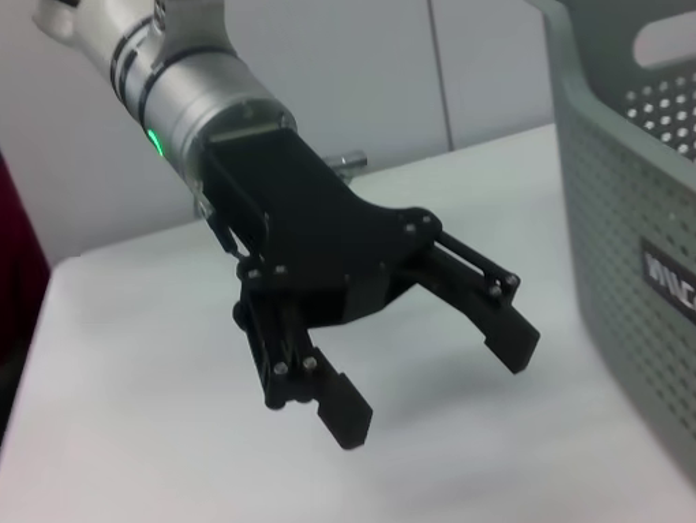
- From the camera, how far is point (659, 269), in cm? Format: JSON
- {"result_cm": 33.3}
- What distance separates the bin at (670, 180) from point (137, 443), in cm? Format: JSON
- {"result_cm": 33.2}
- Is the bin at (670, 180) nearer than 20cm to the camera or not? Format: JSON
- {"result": false}
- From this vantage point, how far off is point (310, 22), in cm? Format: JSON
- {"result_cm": 70.7}
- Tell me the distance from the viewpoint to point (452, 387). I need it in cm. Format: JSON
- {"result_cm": 46.3}
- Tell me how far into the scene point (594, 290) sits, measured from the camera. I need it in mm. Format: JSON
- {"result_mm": 430}
